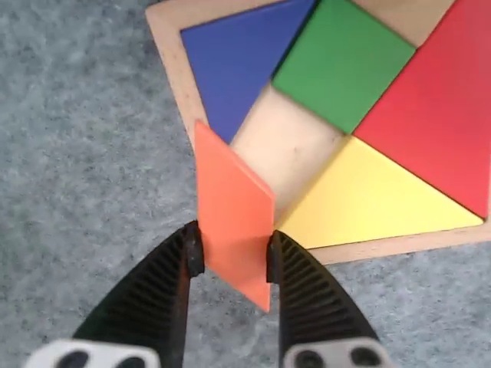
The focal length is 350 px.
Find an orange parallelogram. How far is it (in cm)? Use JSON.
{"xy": [232, 222], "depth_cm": 12.9}
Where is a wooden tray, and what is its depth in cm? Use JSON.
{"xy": [181, 77], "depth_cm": 13.6}
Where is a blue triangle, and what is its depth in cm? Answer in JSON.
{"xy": [238, 61], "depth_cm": 13.2}
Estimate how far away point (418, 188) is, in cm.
15.3
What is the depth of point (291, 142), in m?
0.15
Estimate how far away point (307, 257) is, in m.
0.11
